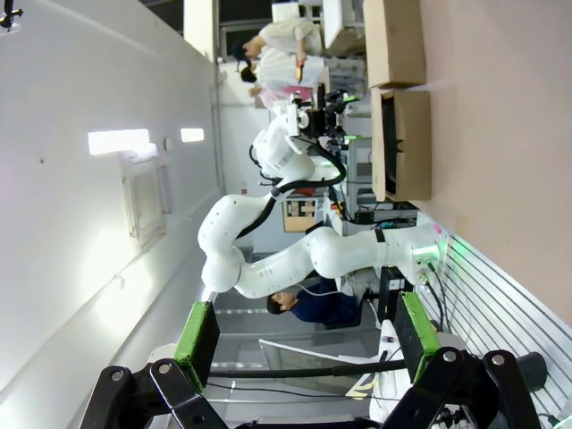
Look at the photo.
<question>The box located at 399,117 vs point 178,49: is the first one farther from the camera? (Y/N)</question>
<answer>N.</answer>
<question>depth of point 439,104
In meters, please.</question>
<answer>0.586</answer>
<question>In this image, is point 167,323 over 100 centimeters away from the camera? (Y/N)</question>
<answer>Y.</answer>
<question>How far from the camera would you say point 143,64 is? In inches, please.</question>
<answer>113.1</answer>
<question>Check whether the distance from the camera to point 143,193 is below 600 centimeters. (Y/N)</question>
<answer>Y.</answer>
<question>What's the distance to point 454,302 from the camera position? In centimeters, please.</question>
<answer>82.3</answer>
